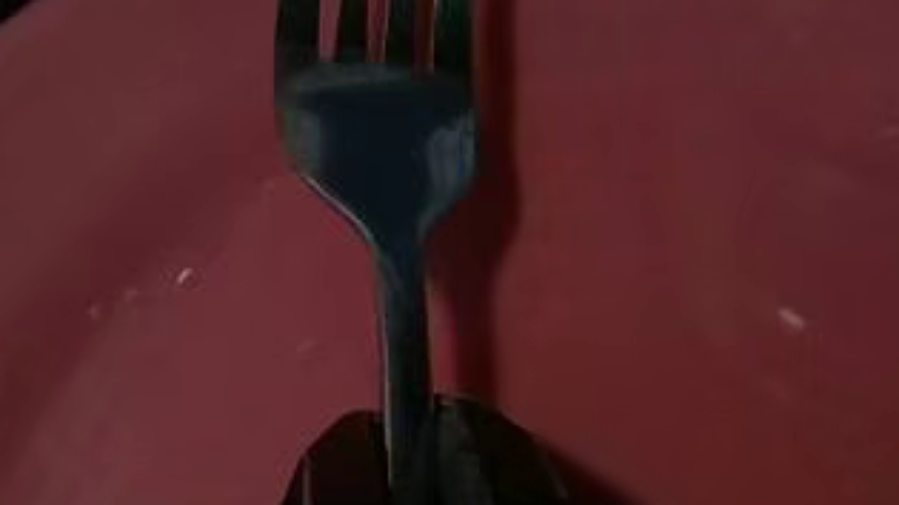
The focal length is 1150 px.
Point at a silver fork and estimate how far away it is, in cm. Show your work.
Pixel: (381, 126)
Endpoints: (281, 125), (475, 122)
Size in pixels = sqrt((475 - 281)^2 + (125 - 122)^2) = 194 px
Actual size ≈ 2.0 cm
Depth = focal length * actual size / size in pixels = 1150 * 2.0 / 194 = 11.9 cm
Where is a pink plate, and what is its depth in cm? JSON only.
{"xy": [843, 235], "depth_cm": 12.2}
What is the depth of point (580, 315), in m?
0.12
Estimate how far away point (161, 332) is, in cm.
13.3
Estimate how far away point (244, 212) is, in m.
0.14
